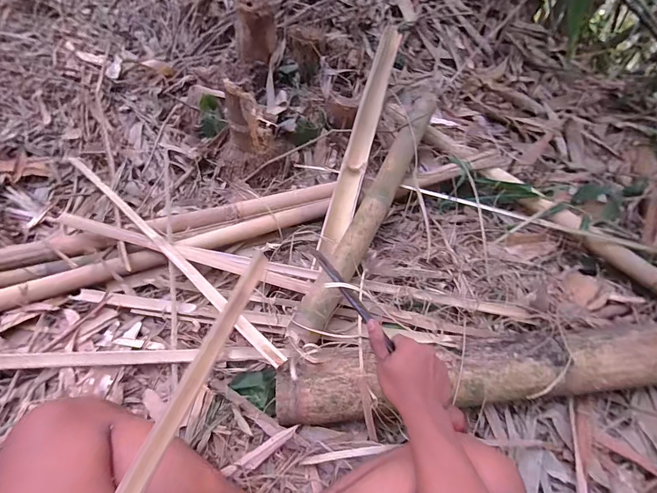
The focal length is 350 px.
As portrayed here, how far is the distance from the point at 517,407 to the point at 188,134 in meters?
1.167

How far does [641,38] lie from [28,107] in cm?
245.0

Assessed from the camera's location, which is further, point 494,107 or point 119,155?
point 494,107

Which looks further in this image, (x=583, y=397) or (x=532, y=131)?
(x=532, y=131)

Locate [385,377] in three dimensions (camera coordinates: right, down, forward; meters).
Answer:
(0.076, 0.173, 0.470)

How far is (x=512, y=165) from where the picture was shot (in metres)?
1.110

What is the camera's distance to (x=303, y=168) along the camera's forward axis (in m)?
1.043

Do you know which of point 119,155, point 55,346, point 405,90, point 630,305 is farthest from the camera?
point 405,90

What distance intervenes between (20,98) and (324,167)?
1.014 meters

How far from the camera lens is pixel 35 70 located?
1247mm

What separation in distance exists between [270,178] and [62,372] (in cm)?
65.4

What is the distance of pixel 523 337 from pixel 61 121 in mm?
1411

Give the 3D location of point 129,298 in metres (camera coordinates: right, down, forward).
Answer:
(-0.409, 0.106, 0.724)

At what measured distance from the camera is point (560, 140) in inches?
46.99

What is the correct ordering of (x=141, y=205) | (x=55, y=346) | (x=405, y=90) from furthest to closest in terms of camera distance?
1. (x=405, y=90)
2. (x=141, y=205)
3. (x=55, y=346)

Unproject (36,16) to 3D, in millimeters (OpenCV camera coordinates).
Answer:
(-1218, -960, 1472)

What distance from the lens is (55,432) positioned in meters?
0.433

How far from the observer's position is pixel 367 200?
2.764 feet

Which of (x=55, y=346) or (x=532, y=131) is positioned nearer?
(x=55, y=346)

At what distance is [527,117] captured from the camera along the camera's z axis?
119.7 centimetres

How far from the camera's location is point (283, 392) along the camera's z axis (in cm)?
59.2

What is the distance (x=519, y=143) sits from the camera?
1.141 metres

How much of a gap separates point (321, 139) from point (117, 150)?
63.0 centimetres
